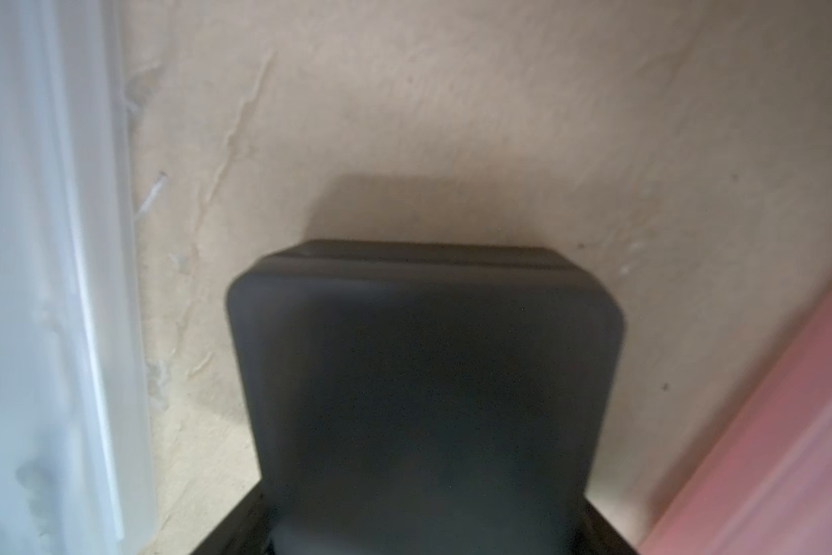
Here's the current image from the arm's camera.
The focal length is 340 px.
How far is the pink case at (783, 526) from where the fingertips are? I need it in cm.
Approx. 8.0 cm

